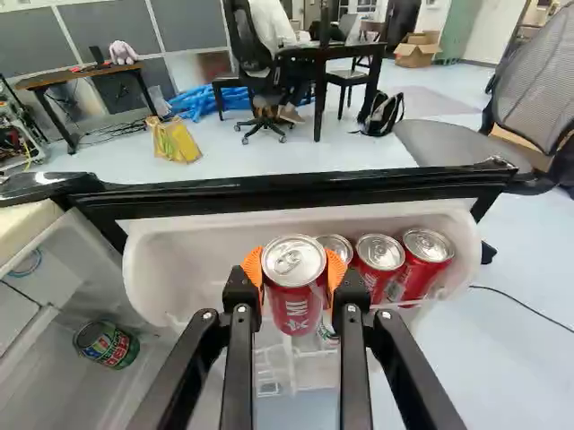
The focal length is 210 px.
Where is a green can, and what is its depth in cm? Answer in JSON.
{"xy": [105, 346], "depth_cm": 37.6}
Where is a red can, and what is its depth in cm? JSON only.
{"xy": [293, 305], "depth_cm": 18.1}
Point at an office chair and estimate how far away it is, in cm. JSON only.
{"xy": [530, 107], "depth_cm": 81.3}
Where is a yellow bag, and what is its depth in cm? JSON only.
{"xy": [175, 141], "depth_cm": 178.9}
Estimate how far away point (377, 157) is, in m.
1.970
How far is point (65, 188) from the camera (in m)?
0.202
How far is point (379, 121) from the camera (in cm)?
223.1
